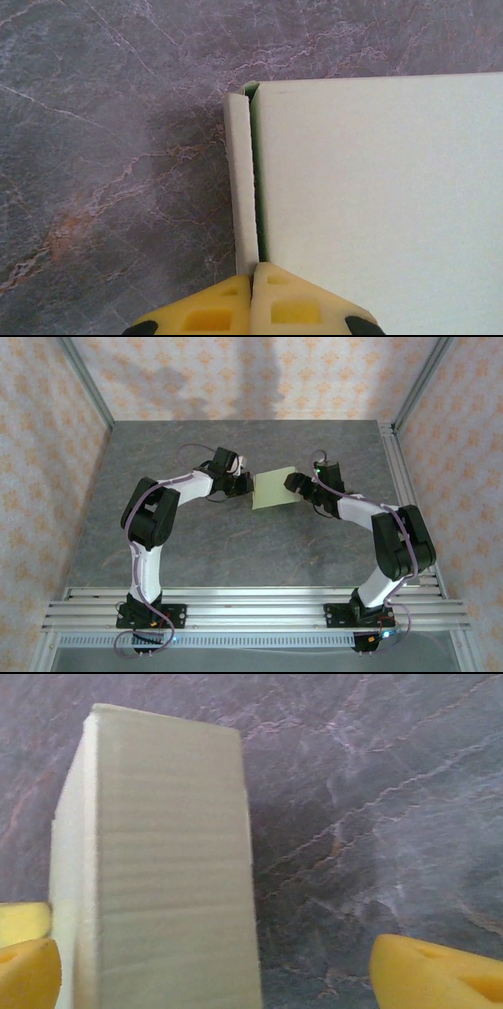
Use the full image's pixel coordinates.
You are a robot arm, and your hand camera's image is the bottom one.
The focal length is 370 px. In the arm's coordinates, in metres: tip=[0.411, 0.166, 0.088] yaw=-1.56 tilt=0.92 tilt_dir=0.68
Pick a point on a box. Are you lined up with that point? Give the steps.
Box: pixel (162, 894)
Spot straight below the gripper: (214, 953)
Error right in the picture ≈ 0.001 m
Error up in the picture ≈ 0.014 m
Picture right, in the arm's axes = (cos(yaw), sin(yaw)) = (cos(-1.56), sin(-1.56)) = (0.011, -1.000)
Picture up, in the arm's axes = (-sin(yaw), cos(yaw)) = (1.000, 0.011)
Move = error right × picture right + error up × picture up = 0.001 × (0.011, -1.000) + 0.014 × (1.000, 0.011) = (0.014, -0.001) m
New position = tip + move = (0.411, 0.166) + (0.014, -0.001) = (0.425, 0.165) m
Length of the move = √(0.014² + (-0.001)²) = 0.014 m
Lined up (within 0.02 m)? 0.014 < 0.02, so yes
